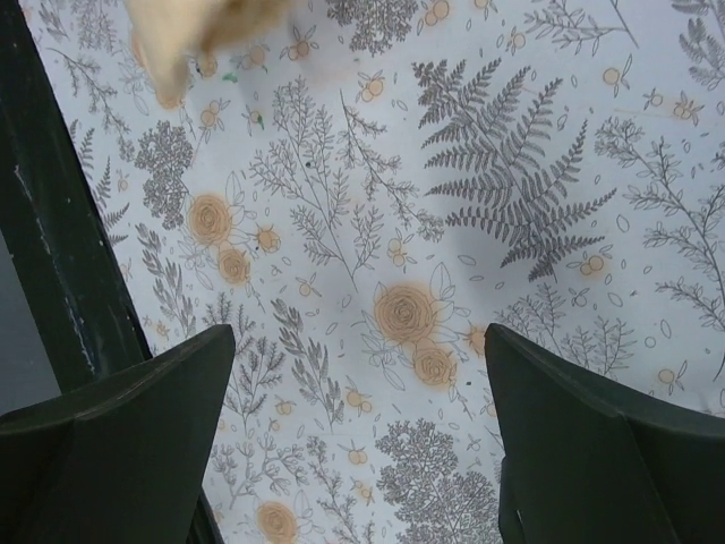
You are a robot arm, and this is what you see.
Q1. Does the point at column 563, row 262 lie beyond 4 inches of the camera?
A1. yes

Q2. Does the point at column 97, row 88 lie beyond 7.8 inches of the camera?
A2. yes

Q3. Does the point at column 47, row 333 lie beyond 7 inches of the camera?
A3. yes

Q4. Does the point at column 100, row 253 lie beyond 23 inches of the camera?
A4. no

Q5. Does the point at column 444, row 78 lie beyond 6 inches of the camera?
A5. yes

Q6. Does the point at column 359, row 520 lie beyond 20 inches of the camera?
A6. no

